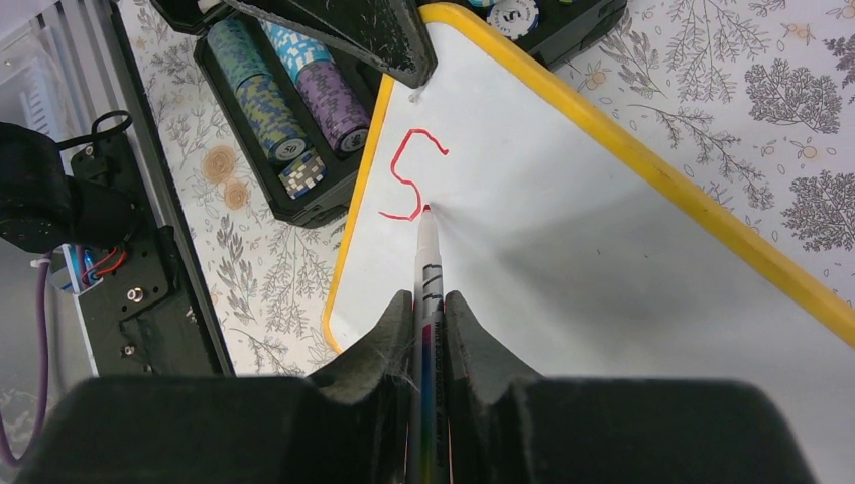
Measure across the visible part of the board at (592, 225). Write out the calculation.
Physical size ≈ 17.4 cm
Edges: (360, 170), (813, 278)
Size in the image = √((813 - 360)² + (278 - 170)²) = 466 px
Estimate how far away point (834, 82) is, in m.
0.324
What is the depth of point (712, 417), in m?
0.031
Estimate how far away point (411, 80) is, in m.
0.159
